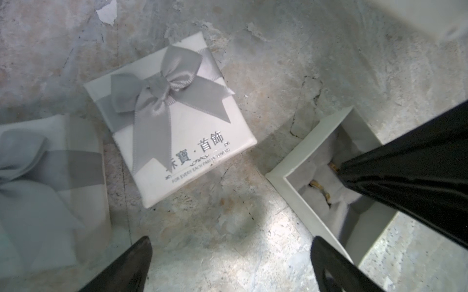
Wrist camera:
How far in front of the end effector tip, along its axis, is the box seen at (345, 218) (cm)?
The box seen at (345, 218): 2.7 centimeters.
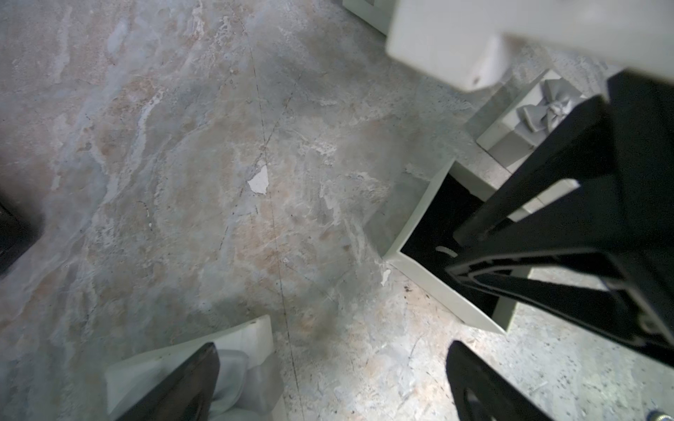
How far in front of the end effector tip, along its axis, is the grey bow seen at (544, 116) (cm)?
The grey bow seen at (544, 116): 12.2 centimeters.
